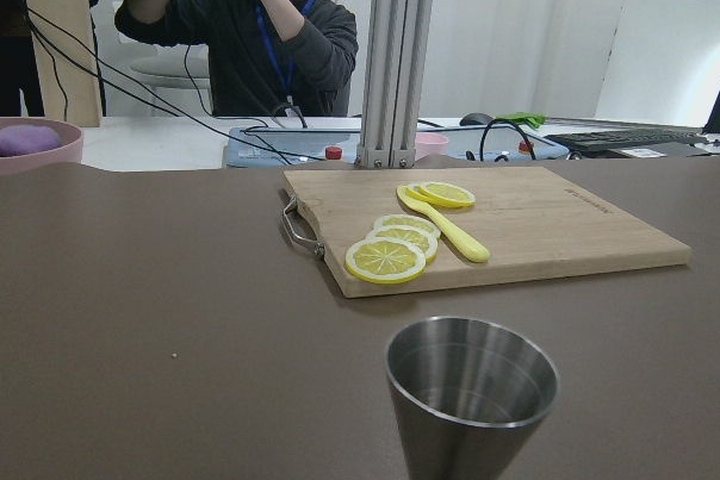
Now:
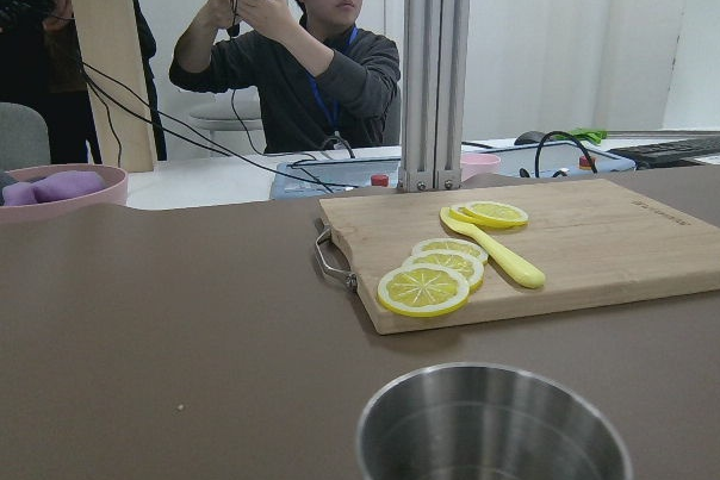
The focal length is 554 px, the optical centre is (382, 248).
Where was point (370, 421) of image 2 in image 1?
[391, 349]
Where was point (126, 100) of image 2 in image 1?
[73, 51]
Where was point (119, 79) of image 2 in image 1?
[66, 28]
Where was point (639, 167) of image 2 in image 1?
[572, 155]
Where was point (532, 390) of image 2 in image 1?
[498, 335]
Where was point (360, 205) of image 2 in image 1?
[323, 179]
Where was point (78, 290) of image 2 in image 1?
[56, 246]
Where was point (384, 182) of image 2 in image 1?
[337, 155]
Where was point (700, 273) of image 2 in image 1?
[617, 255]
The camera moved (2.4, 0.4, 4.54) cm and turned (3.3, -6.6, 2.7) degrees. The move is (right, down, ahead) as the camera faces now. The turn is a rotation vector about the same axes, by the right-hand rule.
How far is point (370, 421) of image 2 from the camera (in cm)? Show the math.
Match in image 1: (391, 349)
Lens distortion: small
Corrected for the turn = (391, 349) rotated by (-3.3, 6.6, -2.7) degrees = (461, 381)
Parallax in x = 461 - 370 = 91 px
Pixels from centre = 461 - 382 = 79 px
Depth = (focal length × move right - pixels from centre × move ahead) / parallax = (554 × 2.4 - 79 × 4.54) / 91 = (1329.6 - 358.66) / 91 = 970.94 / 91 = 10.7 cm
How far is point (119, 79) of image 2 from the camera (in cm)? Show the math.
Match in image 1: (66, 28)
Lens distortion: small
Corrected for the turn = (66, 28) rotated by (-3.3, 6.6, -2.7) degrees = (142, 88)
Parallax in x = 142 - 119 = 23 px
Pixels from centre = 142 - 382 = -240 px
Depth = (focal length × move right - pixels from centre × move ahead) / parallax = (554 × 2.4 - (-240) × 4.54) / 23 = (1329.6 - (-1089.6)) / 23 = 2419.2 / 23 = 105.2 cm
